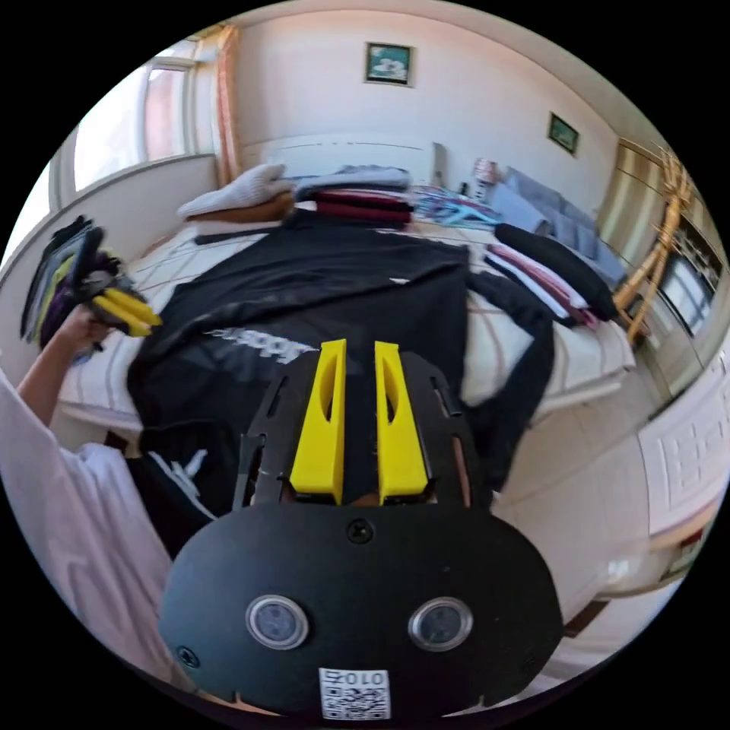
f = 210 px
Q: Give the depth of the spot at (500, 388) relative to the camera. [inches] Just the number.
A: 11.3
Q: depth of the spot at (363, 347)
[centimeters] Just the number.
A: 25.8
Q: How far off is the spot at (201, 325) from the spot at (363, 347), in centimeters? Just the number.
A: 24.9
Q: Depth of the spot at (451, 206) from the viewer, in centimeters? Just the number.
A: 72.9
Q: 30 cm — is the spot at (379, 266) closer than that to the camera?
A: Nope
